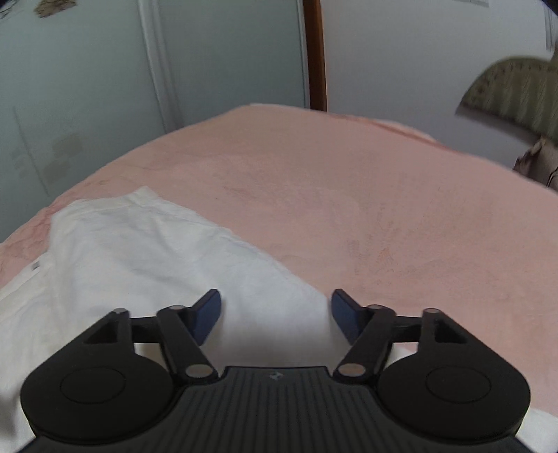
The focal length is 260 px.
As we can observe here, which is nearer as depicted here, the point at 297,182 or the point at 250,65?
the point at 297,182

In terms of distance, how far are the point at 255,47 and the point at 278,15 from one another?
0.881ft

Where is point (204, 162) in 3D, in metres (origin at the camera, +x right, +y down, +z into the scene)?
(-0.117, -0.114, 0.379)

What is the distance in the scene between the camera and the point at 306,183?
30.6 centimetres

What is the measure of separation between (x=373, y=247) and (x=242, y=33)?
123.8 centimetres

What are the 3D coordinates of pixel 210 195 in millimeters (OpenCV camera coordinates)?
(-85, -51, 306)

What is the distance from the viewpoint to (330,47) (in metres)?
1.188

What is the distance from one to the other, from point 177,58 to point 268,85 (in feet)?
1.789

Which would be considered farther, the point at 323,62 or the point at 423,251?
the point at 323,62

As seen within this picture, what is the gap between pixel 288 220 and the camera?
25.7 centimetres

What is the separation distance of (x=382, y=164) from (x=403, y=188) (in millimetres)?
65

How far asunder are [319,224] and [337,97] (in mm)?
1395

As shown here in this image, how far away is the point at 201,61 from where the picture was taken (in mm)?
879

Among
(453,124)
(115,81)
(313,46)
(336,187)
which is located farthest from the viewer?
(313,46)

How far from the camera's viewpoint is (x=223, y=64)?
966 mm

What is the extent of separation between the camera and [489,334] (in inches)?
5.39

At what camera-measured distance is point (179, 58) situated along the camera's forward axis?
79.4 cm

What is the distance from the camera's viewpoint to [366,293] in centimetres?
18.4

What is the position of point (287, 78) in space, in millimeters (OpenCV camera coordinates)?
(42, -896, 1282)

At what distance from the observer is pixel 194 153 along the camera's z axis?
419mm

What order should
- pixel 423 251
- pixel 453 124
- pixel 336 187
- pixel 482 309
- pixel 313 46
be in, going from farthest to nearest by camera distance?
pixel 313 46 > pixel 453 124 > pixel 336 187 > pixel 423 251 > pixel 482 309

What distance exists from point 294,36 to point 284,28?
9.9 centimetres
